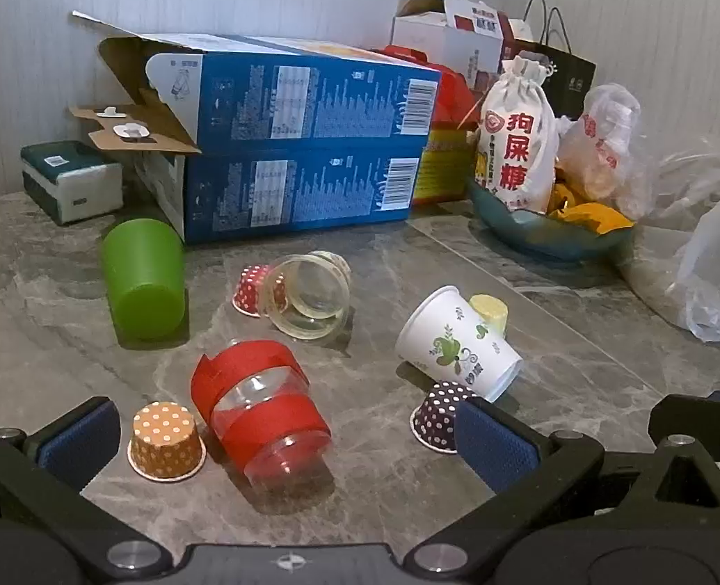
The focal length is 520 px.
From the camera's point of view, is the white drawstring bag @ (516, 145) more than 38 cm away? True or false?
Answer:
true
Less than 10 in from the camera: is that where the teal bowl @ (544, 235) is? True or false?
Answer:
false
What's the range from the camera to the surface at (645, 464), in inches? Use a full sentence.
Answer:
Relative to the camera, the surface at (645, 464) sits at a depth of 3.4 in.
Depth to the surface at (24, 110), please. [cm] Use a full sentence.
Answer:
From the viewpoint of this photo, the surface at (24, 110) is 55.2 cm away.
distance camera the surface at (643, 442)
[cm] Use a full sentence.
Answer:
The distance from the camera to the surface at (643, 442) is 38.4 cm.
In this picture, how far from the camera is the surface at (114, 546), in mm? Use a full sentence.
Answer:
In camera coordinates, the surface at (114, 546) has a depth of 57 mm.
